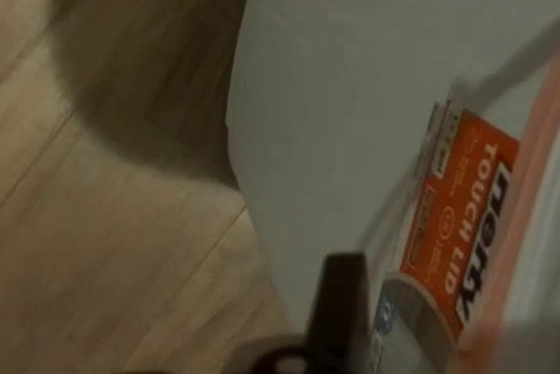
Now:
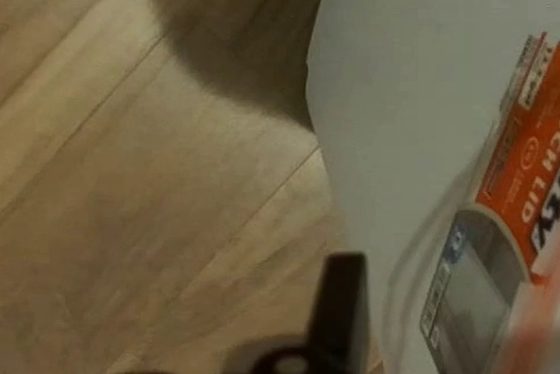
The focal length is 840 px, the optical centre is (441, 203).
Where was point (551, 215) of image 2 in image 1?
[472, 286]
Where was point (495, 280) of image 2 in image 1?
[425, 350]
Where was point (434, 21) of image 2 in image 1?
[344, 83]
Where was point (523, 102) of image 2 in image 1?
[436, 171]
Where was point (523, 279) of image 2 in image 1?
[452, 352]
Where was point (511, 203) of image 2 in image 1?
[434, 273]
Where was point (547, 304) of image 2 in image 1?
out of view
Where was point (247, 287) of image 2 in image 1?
[188, 354]
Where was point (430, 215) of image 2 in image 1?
hidden
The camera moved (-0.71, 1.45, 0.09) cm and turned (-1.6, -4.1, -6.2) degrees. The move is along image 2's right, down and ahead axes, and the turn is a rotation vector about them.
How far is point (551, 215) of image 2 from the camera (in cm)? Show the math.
In image 1: (472, 286)
Lens distortion: small
Corrected for the turn = (472, 286) rotated by (1.6, 4.1, 6.2) degrees = (524, 269)
Parallax in y = 269 − 215 = 54 px
Pixels from centre = 269 − 203 = 66 px
Depth = (focal length × move down − pixels from centre × move ahead) ÷ parallax = (840 × 1.45 − 66 × 0.09) ÷ 54 = (1218 − 5.94) ÷ 54 = 1212.06 ÷ 54 = 22.4 cm
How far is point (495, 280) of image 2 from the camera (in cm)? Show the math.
In image 1: (425, 350)
Lens distortion: small
Corrected for the turn = (425, 350) rotated by (1.6, 4.1, 6.2) degrees = (471, 327)
Parallax in y = 327 − 280 = 47 px
Pixels from centre = 327 − 203 = 124 px
Depth = (focal length × move down − pixels from centre × move ahead) ÷ parallax = (840 × 1.45 − 124 × 0.09) ÷ 47 = (1218 − 11.16) ÷ 47 = 1206.84 ÷ 47 = 25.7 cm
